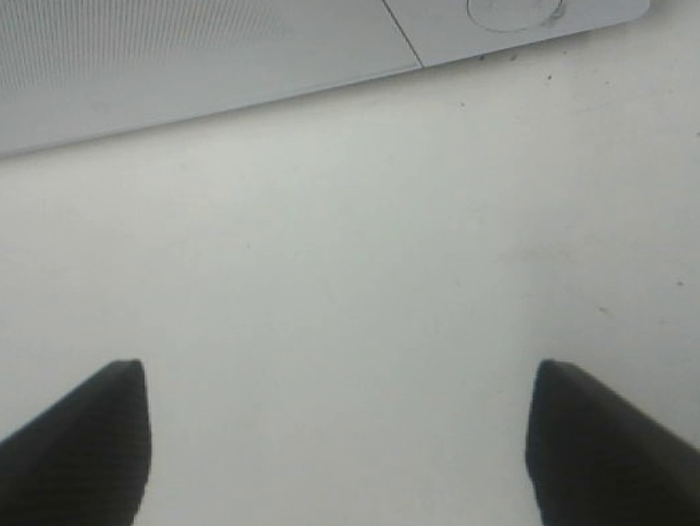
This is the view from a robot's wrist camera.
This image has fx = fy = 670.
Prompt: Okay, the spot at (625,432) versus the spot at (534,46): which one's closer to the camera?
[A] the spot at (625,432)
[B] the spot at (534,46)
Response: A

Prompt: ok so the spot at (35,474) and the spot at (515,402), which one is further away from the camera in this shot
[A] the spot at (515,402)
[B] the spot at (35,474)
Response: A

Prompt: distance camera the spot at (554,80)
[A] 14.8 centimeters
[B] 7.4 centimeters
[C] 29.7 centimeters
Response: C

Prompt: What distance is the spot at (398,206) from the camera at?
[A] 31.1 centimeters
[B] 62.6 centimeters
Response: A

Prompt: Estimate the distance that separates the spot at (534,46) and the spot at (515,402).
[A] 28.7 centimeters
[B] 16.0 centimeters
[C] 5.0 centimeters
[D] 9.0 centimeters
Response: B

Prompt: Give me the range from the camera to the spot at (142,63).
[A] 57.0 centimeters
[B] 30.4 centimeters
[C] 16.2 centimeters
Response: B

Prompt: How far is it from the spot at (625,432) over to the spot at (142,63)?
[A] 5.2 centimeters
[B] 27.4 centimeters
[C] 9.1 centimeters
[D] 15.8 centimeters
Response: B

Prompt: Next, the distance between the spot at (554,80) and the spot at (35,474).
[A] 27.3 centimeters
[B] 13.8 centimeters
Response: A

